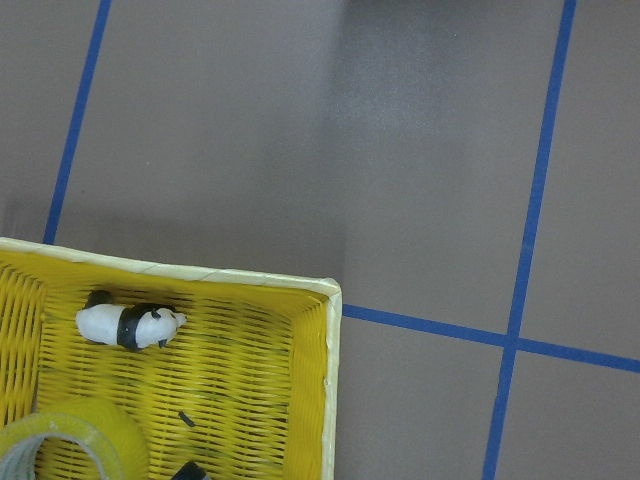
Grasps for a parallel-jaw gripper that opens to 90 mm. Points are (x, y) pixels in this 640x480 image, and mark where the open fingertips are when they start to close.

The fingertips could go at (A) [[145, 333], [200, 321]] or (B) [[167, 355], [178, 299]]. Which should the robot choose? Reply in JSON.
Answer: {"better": "B", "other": "finger_hits_object"}

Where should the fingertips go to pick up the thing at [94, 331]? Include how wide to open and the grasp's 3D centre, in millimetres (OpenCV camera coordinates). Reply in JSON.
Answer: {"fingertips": [[145, 357], [160, 294]], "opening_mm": 52, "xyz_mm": [-136, 72, 375]}

